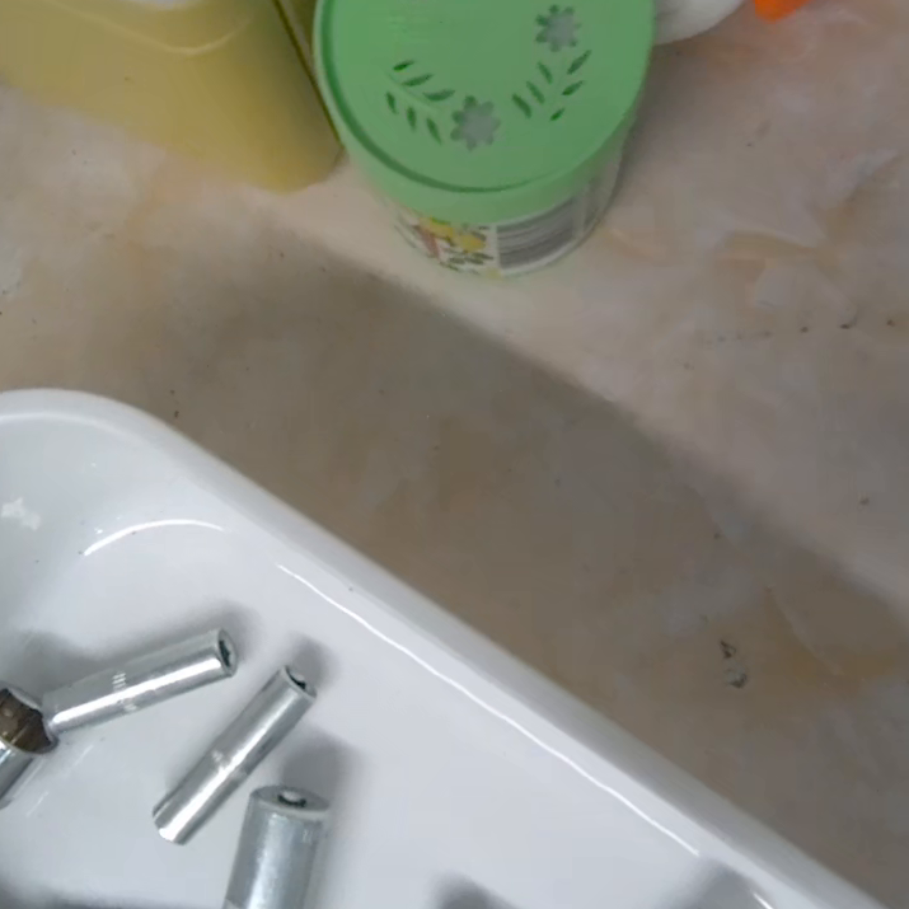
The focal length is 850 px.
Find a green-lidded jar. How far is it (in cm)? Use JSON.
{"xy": [490, 31], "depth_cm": 16.3}
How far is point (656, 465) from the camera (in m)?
0.208
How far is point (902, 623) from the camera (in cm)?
20.1
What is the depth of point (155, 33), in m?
0.158
